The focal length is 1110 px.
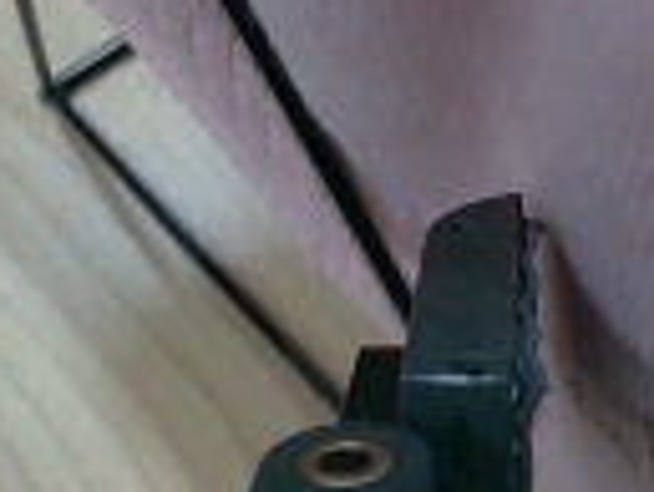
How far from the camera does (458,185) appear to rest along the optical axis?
13.8 centimetres

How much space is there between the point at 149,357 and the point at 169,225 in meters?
0.031

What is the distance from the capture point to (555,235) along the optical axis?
0.340ft

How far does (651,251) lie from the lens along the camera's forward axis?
0.088 metres

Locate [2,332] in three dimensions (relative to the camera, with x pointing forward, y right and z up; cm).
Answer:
(25.0, -6.7, -1.8)

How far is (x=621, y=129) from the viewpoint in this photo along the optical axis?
0.085 m

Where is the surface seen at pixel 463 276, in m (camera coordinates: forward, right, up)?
(0.091, 0.012, -0.002)

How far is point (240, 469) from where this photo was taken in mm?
226

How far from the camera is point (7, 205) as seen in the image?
267mm

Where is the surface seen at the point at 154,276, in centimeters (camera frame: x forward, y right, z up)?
(25.1, -3.6, -0.6)

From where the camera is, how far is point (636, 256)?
9.0cm

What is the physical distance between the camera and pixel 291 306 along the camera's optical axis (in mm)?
242

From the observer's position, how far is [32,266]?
0.258 metres
